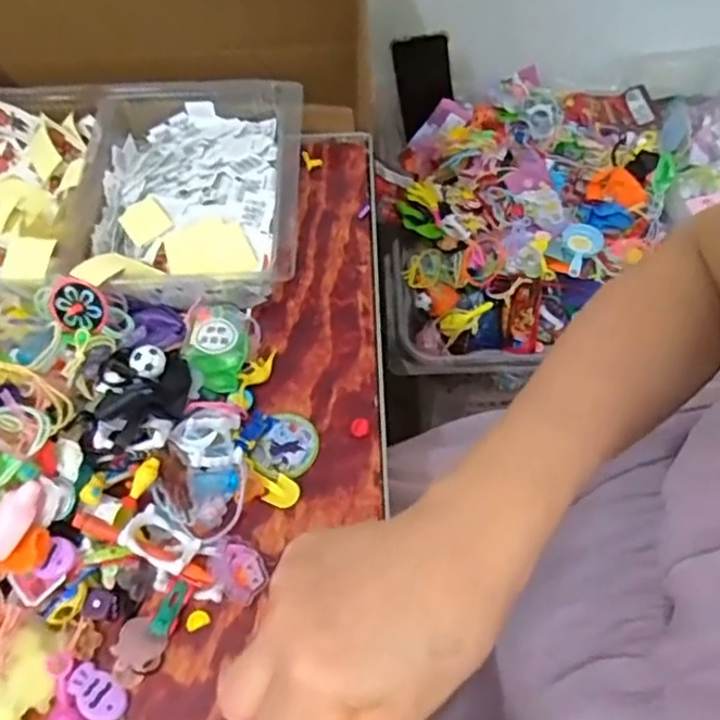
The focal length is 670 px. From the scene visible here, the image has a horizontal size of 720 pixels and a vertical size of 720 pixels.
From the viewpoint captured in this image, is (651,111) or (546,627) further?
(651,111)

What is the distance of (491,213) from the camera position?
745mm

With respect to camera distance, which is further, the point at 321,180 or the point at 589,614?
the point at 321,180

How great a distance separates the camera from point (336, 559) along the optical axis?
27.1cm

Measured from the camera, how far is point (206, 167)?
51.7cm

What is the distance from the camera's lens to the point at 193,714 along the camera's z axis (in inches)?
14.55

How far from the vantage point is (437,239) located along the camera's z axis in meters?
0.765

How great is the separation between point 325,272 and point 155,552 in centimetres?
23.9

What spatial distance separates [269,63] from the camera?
0.916 meters

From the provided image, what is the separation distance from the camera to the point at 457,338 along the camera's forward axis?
73.6cm

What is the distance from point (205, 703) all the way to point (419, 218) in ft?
1.806

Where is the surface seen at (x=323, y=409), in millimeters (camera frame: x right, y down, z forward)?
(-25, 34, 460)

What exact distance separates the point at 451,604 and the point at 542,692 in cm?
16.3

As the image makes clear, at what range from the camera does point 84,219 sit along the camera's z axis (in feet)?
1.623

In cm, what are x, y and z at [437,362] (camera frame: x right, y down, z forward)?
(8.1, 0.2, 69.7)

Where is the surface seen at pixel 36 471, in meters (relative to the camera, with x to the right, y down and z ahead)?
(-0.192, 0.066, 0.400)

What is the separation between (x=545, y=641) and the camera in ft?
1.255

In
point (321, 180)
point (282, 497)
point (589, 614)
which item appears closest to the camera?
point (589, 614)

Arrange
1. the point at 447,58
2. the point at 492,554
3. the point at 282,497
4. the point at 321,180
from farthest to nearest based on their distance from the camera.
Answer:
1. the point at 447,58
2. the point at 321,180
3. the point at 282,497
4. the point at 492,554

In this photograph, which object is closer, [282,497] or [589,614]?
[589,614]

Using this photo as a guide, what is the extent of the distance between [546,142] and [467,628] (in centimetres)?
69.2

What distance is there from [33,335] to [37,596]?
6.17 inches

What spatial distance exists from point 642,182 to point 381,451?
528 mm
